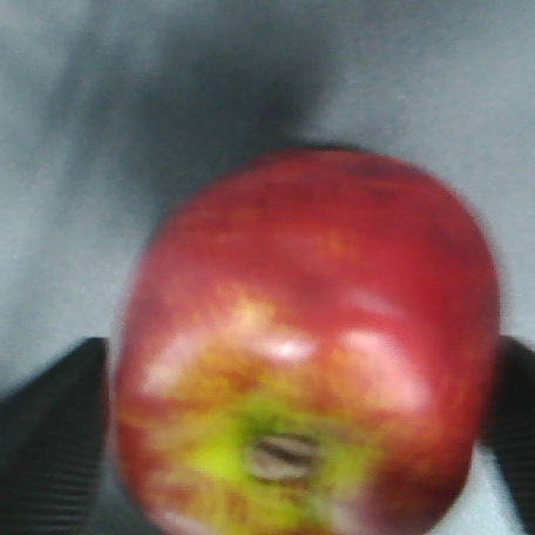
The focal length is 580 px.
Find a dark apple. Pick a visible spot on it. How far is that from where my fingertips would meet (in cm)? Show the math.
Where the fingertips would meet: pixel (304, 379), depth ≈ 12.0 cm
Dark apple: pixel (309, 336), depth ≈ 9.0 cm
Forward = object depth - fingertip depth = 9.0 - 12.0 = -3.0 cm
Right of the fingertips ≈ 0.1 cm
Down from the fingertips ≈ -1.4 cm
Straight-line distance = sqrt(forward^2 + right^2 + down^2) = sqrt((-3.0)^2 + 0.1^2 + (-1.4)^2) = 3.3 cm
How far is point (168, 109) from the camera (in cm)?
14.5
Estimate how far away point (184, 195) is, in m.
0.15
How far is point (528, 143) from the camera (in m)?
0.14
